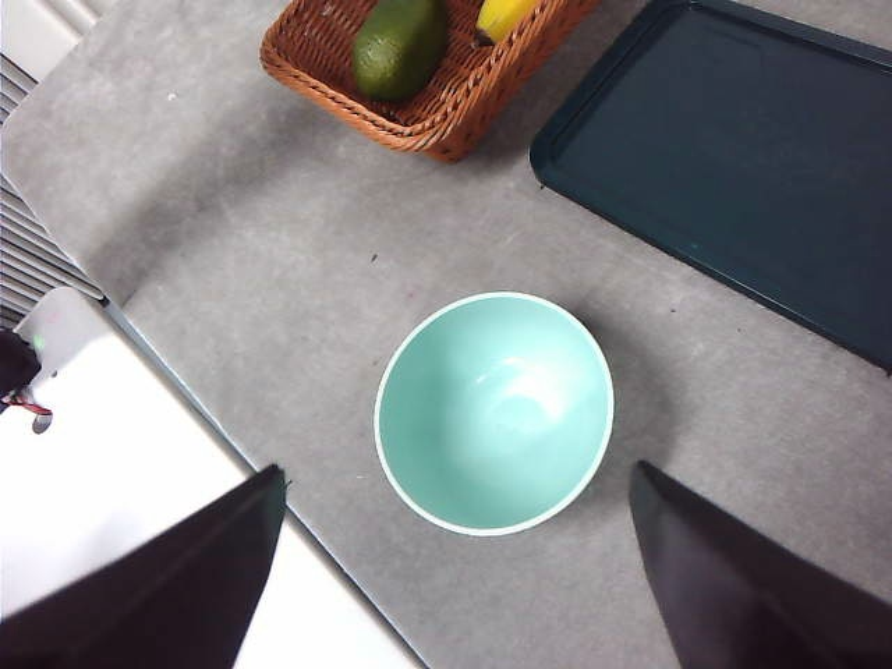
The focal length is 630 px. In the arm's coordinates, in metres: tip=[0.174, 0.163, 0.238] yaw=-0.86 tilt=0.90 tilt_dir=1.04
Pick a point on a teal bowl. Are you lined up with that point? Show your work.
Teal bowl: pixel (496, 413)
Where the gripper would land if it went straight down: (621, 584)
Gap right in the image ≈ -0.058 m
Gap up in the image ≈ 0.089 m
Image right, in the arm's axes = (cos(yaw), sin(yaw)) = (cos(-0.86), sin(-0.86)) = (0.652, -0.758)
Image up, in the arm's axes = (-sin(yaw), cos(yaw)) = (0.758, 0.652)
Move = gap right × image right + gap up × image up = -0.058 × (0.652, -0.758) + 0.089 × (0.758, 0.652) = (0.030, 0.102) m
New position = tip + move = (0.174, 0.163) + (0.030, 0.102) = (0.204, 0.265) m
Length of the move = √(0.030² + 0.102²) = 0.106 m
Lined up (within 0.02 m)? 0.106 ≥ 0.02, so no
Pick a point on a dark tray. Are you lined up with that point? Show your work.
Dark tray: pixel (724, 155)
Where the gripper would land if it went straight down: (621, 584)
Gap right in the image ≈ 0.085 m
Gap up in the image ≈ 0.229 m
Image right, in the arm's axes = (cos(yaw), sin(yaw)) = (cos(-0.86), sin(-0.86)) = (0.652, -0.758)
Image up, in the arm's axes = (-sin(yaw), cos(yaw)) = (0.758, 0.652)
Move = gap right × image right + gap up × image up = 0.085 × (0.652, -0.758) + 0.229 × (0.758, 0.652) = (0.229, 0.085) m
New position = tip + move = (0.174, 0.163) + (0.229, 0.085) = (0.403, 0.248) m
Length of the move = √(0.229² + 0.085²) = 0.244 m
Lined up (within 0.02 m)? 0.244 ≥ 0.02, so no
